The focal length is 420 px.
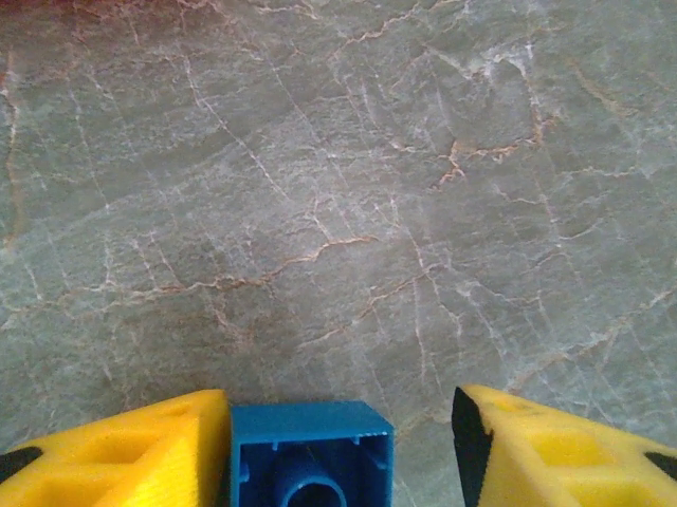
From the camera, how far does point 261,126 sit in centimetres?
10.4

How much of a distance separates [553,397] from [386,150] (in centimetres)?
8.7

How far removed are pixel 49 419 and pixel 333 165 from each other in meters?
0.086

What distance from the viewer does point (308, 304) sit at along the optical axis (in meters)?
0.104

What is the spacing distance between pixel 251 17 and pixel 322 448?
104mm

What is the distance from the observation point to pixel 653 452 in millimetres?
62

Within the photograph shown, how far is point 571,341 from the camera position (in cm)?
12.4

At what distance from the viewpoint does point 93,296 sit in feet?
0.299

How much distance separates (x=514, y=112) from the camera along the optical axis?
0.407ft

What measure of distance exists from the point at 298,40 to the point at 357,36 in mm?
16

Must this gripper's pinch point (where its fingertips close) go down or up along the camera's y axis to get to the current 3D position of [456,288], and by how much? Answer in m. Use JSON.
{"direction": "up", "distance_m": 0.025}

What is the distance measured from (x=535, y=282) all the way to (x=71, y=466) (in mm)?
118

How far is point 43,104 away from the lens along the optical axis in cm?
9.1

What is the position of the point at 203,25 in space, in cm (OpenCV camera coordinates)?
(-3.2, -5.6, 10.1)

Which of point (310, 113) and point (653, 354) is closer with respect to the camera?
point (310, 113)

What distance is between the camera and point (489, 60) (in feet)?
0.403

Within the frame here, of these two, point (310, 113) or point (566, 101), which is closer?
point (310, 113)

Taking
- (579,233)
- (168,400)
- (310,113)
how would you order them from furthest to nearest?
(579,233), (310,113), (168,400)

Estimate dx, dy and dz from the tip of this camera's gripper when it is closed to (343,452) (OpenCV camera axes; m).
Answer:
(0.001, 0.007, -0.006)

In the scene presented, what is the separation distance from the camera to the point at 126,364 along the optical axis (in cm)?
9.2

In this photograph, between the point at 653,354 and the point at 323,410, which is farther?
the point at 653,354

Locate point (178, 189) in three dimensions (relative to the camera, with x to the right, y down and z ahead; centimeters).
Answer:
(-3.6, -1.5, 9.7)

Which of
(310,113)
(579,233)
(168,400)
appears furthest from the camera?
(579,233)

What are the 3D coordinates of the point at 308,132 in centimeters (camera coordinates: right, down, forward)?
(-0.6, -3.1, 10.7)

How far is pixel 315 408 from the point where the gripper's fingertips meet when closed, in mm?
6

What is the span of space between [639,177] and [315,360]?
12.2 centimetres

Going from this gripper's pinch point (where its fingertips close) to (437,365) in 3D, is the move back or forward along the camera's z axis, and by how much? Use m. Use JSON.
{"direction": "forward", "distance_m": 0.019}
